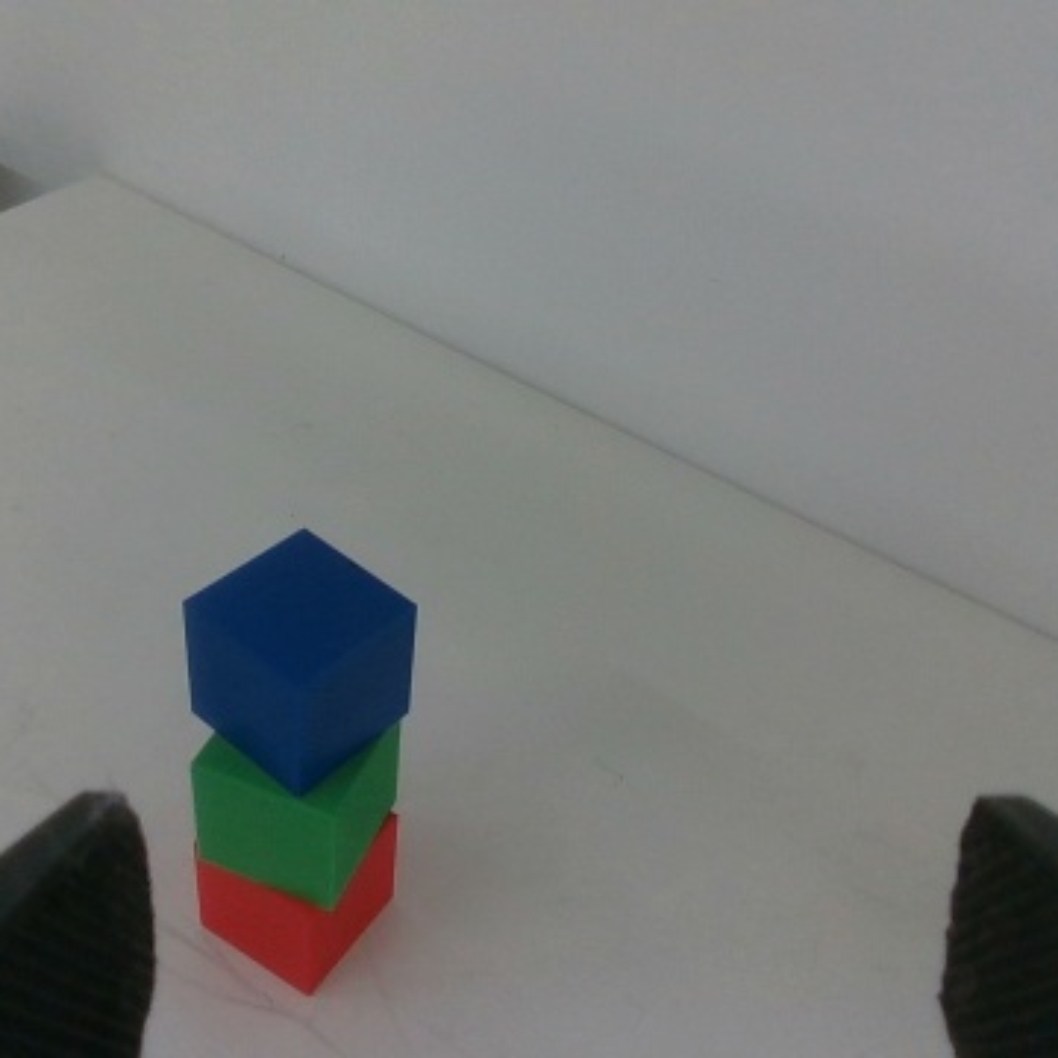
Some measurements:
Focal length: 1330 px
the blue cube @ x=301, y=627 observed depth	39.1 centimetres
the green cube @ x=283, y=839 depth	42.3 centimetres
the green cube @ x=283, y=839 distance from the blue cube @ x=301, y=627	7.7 centimetres
